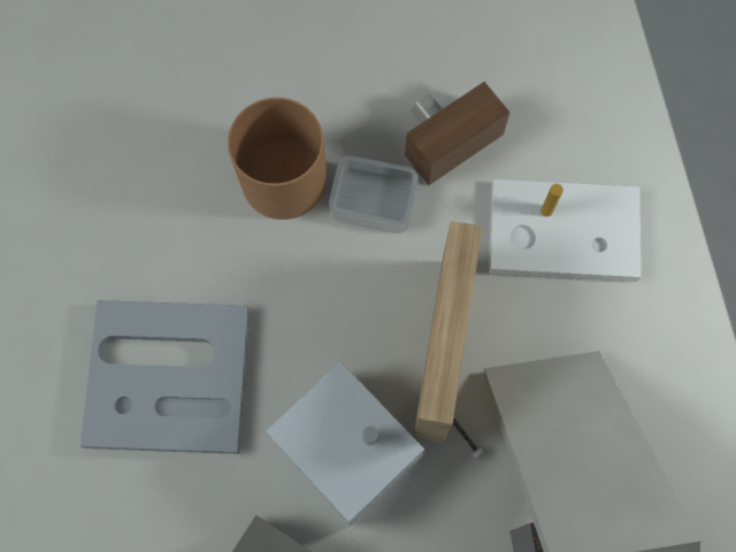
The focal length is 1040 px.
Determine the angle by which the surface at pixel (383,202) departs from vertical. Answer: 90°
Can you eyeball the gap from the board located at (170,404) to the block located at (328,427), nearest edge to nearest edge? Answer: 29 mm
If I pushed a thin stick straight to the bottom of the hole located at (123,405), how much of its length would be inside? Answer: 7 mm
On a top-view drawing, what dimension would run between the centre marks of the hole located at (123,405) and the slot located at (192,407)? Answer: 64 mm
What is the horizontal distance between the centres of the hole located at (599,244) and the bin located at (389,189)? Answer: 224 mm
